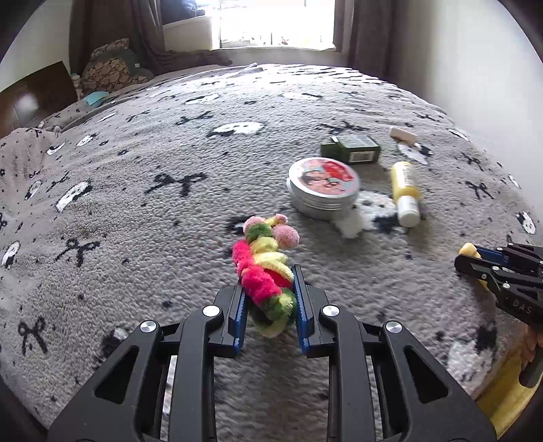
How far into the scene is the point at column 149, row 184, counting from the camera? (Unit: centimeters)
23.6

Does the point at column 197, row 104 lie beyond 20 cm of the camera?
Yes

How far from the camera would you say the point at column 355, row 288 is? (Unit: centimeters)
14.1

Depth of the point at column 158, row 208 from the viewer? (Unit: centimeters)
20.3

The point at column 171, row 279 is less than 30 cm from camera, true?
Yes

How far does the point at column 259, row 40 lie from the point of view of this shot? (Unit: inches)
49.2

